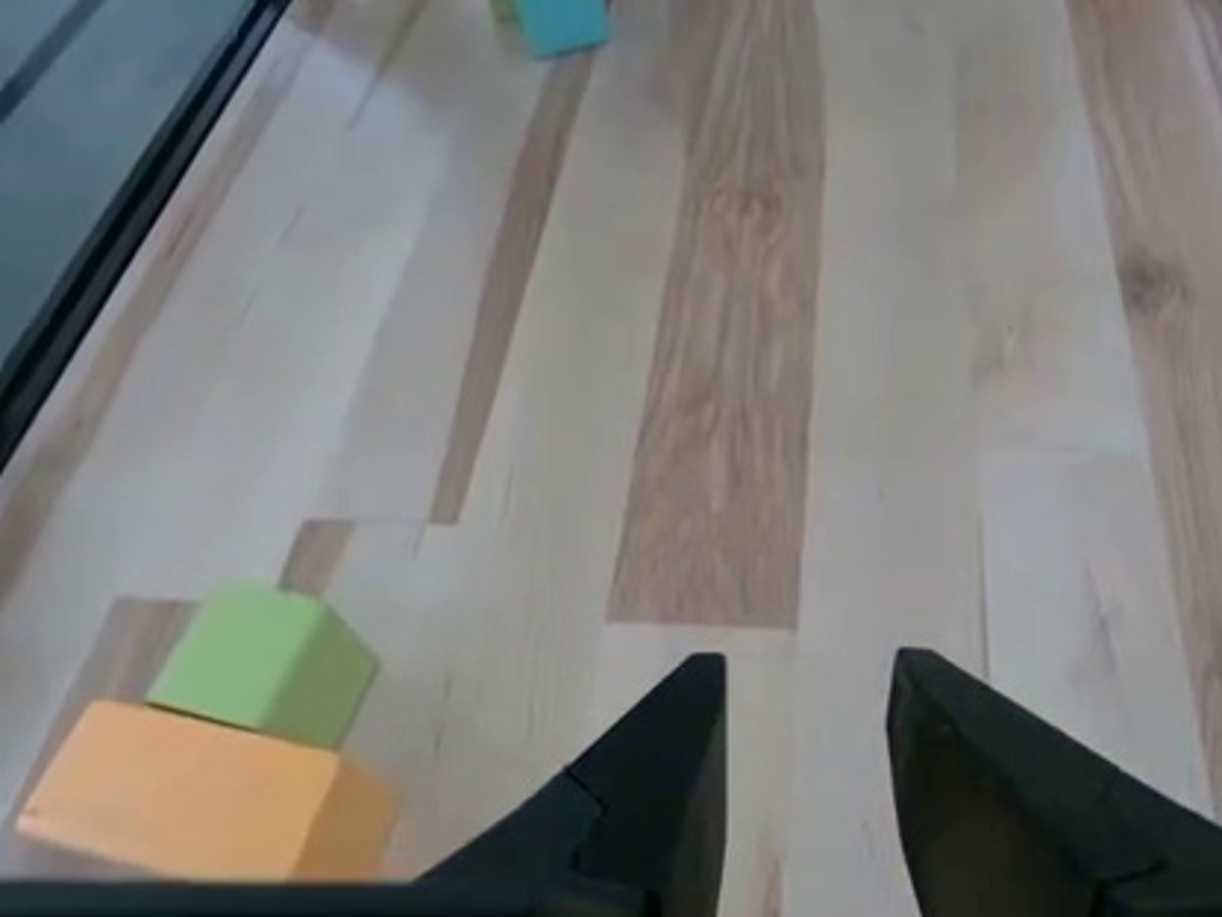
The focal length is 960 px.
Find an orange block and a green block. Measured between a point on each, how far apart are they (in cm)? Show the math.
Orange block: pixel (195, 800), depth ~ 18.4 cm
Green block: pixel (268, 671), depth ~ 19.9 cm
Difference in the image plane ~ 2.4 cm
Depth difference = 19.9 - 18.4 = 1.5 cm
Straight-line distance = sqrt(difference in the image plane**2 + depth difference**2) = sqrt(2.4**2 + 1.5**2) = 2.8 cm
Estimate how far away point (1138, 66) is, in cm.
33.3
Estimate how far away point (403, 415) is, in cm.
27.4
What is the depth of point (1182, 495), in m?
0.237
